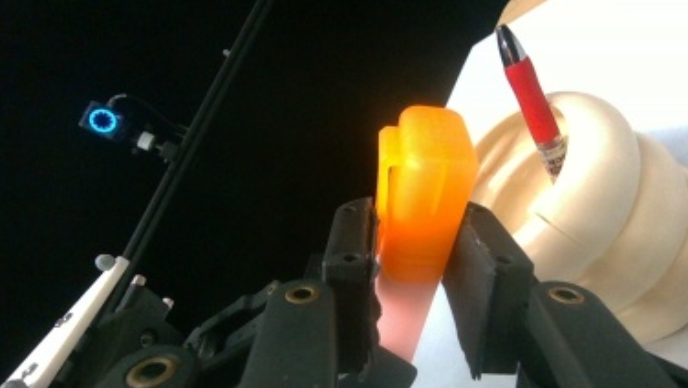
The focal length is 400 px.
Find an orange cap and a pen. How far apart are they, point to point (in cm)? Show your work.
Orange cap: pixel (429, 165), depth ~ 8.2 cm
Pen: pixel (518, 66), depth ~ 16.8 cm
Gap in the image plane ~ 7.2 cm
Depth gap = 16.8 - 8.2 = 8.6 cm
Distance = sqrt(gap in the image plane**2 + depth gap**2) = sqrt(7.2**2 + 8.6**2) = 11.2 cm
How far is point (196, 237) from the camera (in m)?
0.982
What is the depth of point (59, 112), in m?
0.884
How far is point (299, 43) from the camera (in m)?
0.999
